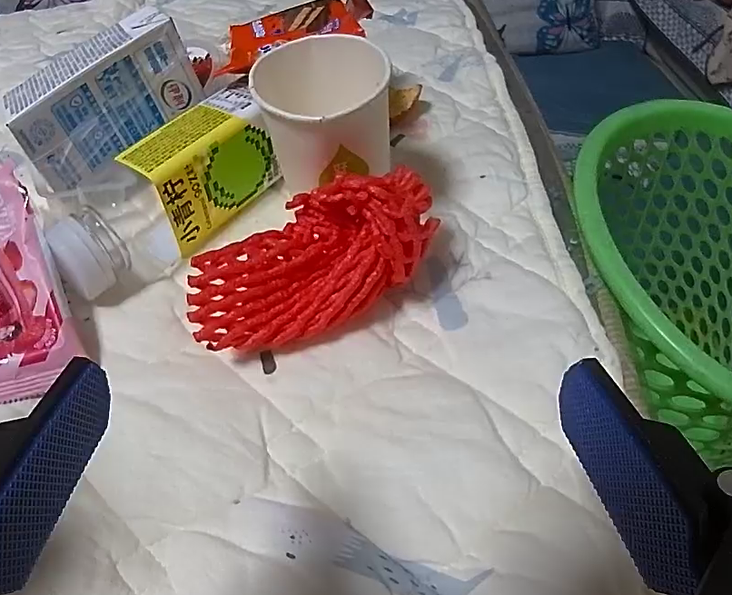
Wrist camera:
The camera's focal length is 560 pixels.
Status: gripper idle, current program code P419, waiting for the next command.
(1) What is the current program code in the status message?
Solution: The current program code is P419.
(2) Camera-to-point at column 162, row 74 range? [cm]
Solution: 27.5
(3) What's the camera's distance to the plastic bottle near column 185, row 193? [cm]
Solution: 25.9
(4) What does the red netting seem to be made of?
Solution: It seems to be made of soft plastic foam.
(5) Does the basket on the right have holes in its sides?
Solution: Yes, it has many holes.
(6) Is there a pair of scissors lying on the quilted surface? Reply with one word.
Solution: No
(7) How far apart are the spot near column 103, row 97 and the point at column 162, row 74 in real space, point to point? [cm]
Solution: 3.5
